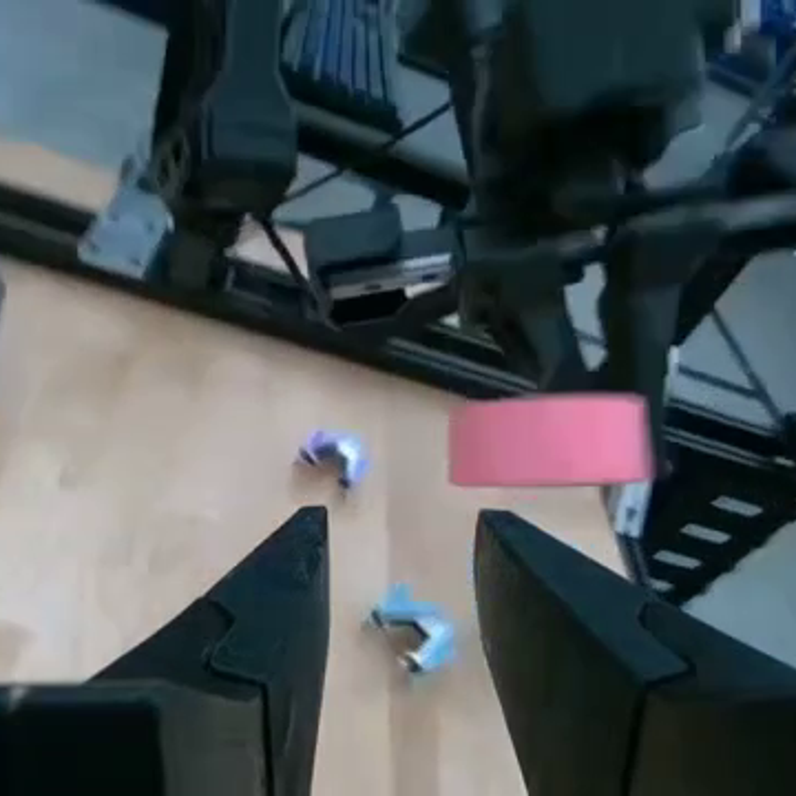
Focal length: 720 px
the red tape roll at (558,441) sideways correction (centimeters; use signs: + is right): 5.5
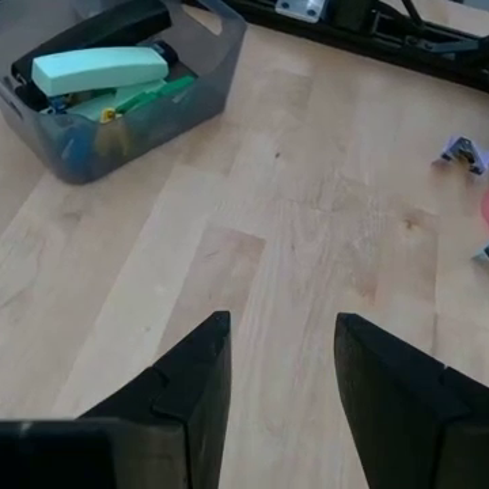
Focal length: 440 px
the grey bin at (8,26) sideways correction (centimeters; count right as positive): -19.9
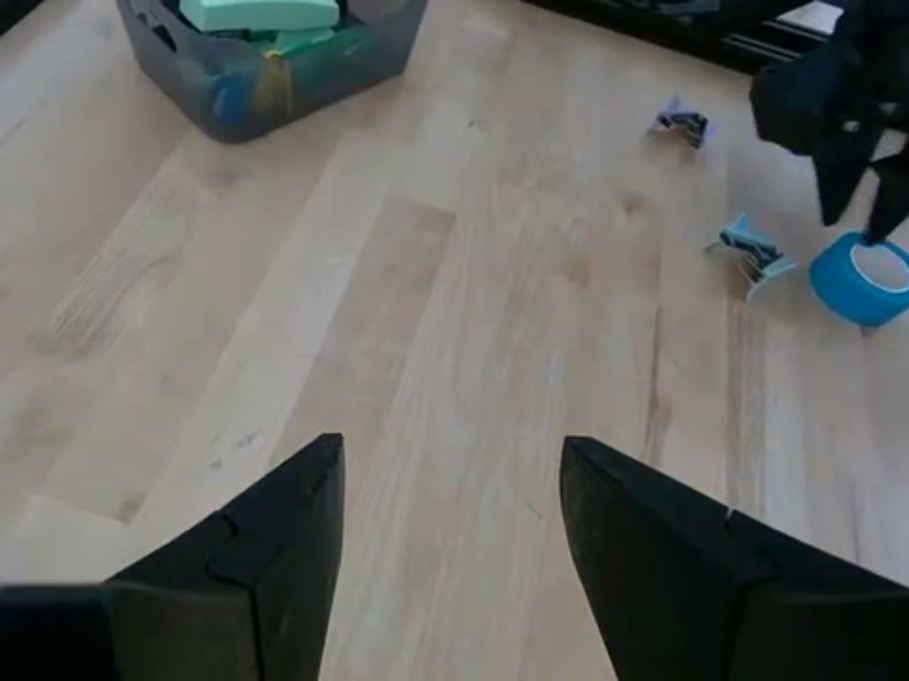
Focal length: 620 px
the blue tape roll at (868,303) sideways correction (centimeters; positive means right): 29.9
